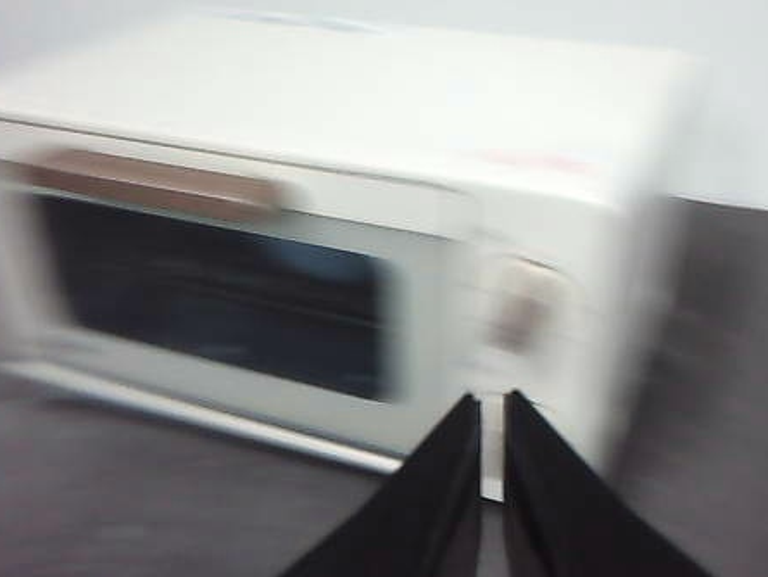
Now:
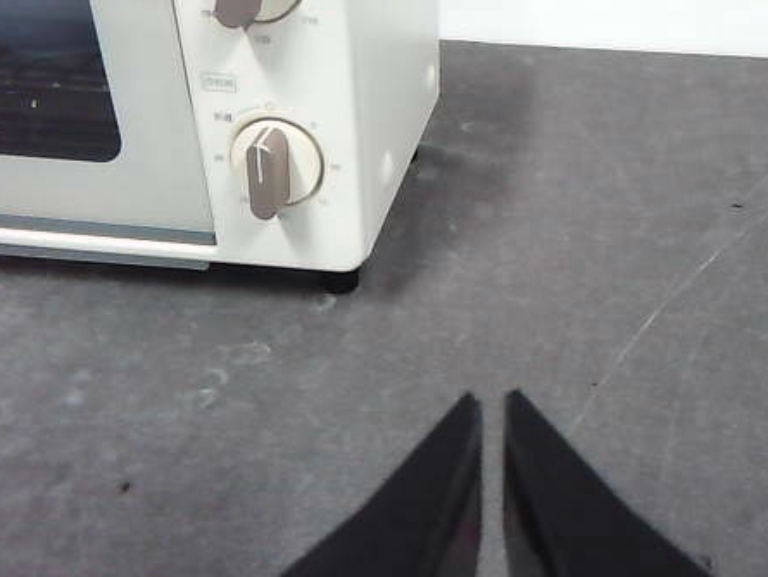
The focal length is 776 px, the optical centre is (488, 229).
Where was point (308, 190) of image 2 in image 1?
hidden
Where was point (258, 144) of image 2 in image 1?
hidden
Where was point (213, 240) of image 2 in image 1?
hidden
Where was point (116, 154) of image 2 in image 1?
[396, 401]
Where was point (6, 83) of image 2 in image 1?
[320, 339]
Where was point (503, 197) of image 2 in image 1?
[716, 416]
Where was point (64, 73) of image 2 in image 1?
[366, 340]
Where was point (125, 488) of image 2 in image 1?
out of view
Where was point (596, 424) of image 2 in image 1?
out of view
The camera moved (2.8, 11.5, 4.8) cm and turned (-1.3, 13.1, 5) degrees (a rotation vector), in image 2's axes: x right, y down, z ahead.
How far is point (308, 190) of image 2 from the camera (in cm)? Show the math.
Match in image 1: hidden, so can't triangulate
Estimated depth ≈ 31.5 cm
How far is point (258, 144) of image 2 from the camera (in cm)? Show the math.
Match in image 1: hidden, so can't triangulate
Estimated depth ≈ 29.4 cm
